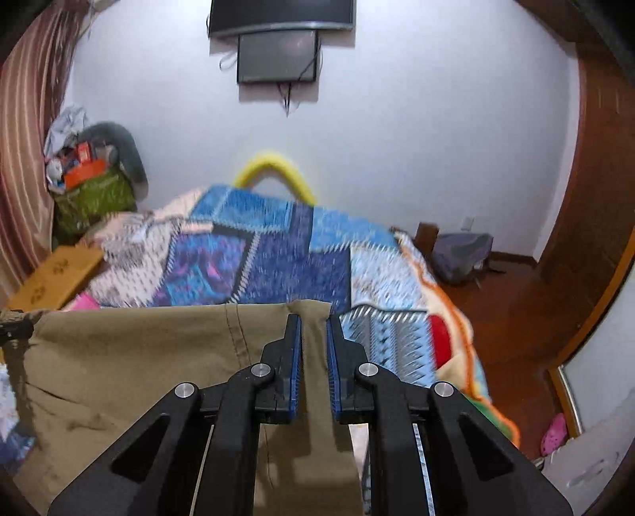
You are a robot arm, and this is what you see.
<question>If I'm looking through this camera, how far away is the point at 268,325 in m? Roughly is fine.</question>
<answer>0.18</answer>
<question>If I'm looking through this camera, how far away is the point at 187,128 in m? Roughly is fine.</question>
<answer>1.18</answer>
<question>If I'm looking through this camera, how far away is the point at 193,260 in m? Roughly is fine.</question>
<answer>0.52</answer>
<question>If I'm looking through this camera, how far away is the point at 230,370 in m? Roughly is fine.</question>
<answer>0.16</answer>
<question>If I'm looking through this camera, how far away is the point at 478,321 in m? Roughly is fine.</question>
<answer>1.05</answer>
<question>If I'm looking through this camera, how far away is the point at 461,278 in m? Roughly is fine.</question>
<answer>1.20</answer>
